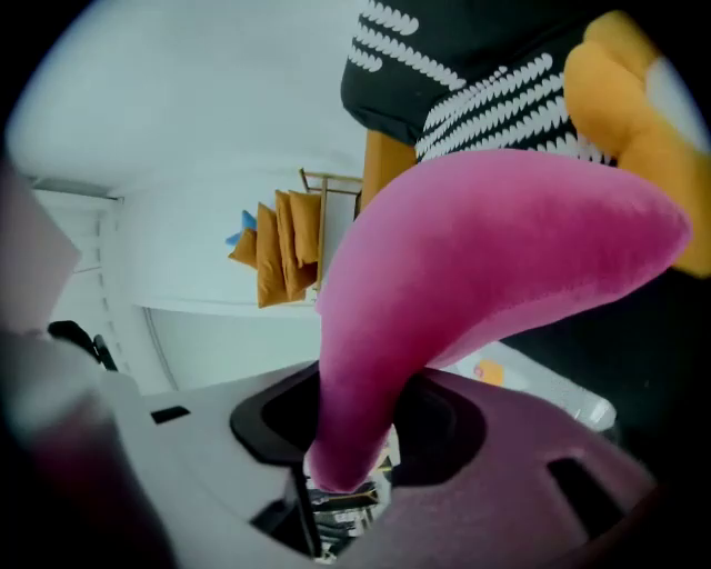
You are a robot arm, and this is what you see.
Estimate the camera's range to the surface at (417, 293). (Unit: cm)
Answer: approximately 6.6 cm
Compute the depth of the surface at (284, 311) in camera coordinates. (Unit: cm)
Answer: approximately 119.7 cm
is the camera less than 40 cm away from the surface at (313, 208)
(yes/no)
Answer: no
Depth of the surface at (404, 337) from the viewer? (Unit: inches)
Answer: approximately 2.7 in
